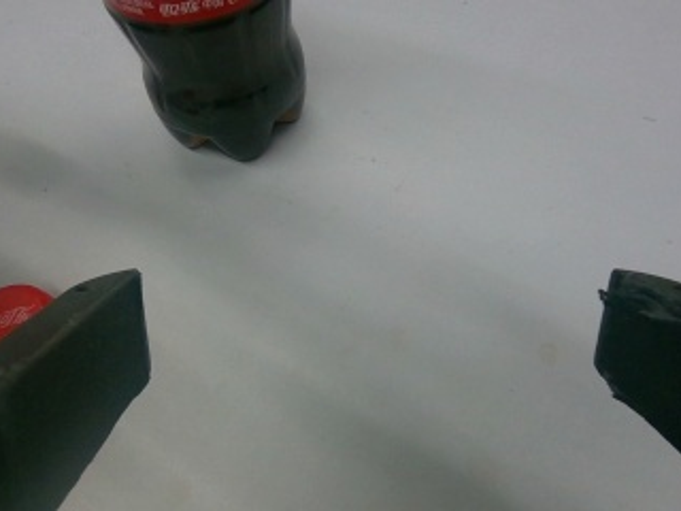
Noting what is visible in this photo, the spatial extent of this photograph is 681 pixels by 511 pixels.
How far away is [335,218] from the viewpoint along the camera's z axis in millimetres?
176

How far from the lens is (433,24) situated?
23.5 cm

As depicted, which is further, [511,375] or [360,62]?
[360,62]

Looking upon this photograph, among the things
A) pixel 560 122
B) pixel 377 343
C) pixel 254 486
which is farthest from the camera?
pixel 560 122

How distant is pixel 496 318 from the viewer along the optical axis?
15.4 centimetres

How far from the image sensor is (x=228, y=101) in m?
0.159

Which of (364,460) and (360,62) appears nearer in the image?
(364,460)

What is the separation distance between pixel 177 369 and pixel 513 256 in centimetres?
12.1

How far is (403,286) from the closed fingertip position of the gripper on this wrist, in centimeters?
5.1

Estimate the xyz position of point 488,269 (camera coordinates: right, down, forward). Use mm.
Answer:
(52, 5, 164)

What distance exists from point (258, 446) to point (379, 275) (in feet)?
0.224

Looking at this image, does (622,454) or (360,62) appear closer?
(622,454)

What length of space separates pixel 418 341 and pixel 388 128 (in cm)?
9.5

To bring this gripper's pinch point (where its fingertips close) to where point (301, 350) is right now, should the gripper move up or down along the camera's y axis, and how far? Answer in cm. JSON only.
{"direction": "down", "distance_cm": 2.4}

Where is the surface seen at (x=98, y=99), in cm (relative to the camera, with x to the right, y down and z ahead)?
(-11.5, -7.4, 21.5)

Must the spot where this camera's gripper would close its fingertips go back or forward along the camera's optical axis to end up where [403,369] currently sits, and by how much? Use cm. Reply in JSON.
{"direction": "forward", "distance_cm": 3.4}

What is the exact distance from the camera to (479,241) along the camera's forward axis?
0.170 meters

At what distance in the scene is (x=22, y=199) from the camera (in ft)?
0.610

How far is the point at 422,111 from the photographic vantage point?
8.03 inches

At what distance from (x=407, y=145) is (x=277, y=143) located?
0.055m

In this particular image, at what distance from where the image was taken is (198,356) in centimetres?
15.0

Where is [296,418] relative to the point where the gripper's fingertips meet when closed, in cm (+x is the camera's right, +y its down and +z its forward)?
(-1.9, 4.3, 2.7)

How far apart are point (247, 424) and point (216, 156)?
0.364 feet

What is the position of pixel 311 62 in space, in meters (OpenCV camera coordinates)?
(-0.014, -0.093, 0.223)

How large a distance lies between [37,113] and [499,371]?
22.8 centimetres

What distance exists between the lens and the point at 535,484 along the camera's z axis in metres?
0.129

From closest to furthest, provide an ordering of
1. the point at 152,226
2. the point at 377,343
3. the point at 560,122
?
the point at 377,343 → the point at 152,226 → the point at 560,122
